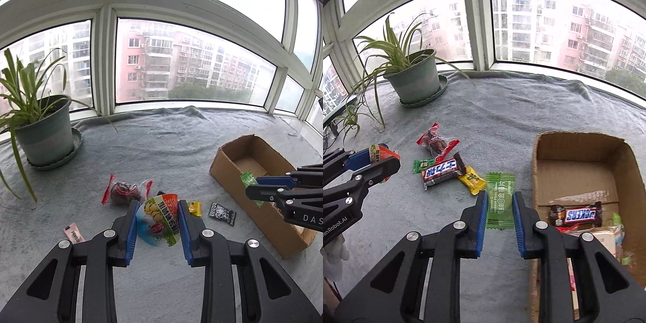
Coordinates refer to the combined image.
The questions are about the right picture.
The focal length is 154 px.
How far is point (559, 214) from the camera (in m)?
0.19
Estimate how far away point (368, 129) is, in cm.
32.9
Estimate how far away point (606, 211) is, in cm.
18.9
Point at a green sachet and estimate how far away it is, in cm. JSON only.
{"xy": [500, 199], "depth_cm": 12.3}
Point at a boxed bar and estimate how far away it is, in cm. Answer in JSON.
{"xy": [577, 215], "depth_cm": 17.6}
